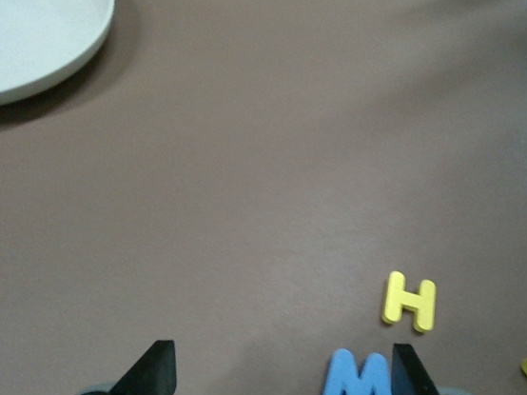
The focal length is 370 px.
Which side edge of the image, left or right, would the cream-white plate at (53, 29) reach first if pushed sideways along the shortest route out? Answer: Left.
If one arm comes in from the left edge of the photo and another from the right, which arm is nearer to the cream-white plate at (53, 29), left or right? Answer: Left.
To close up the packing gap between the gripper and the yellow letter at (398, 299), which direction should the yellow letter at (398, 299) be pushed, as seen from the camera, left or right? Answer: Left.
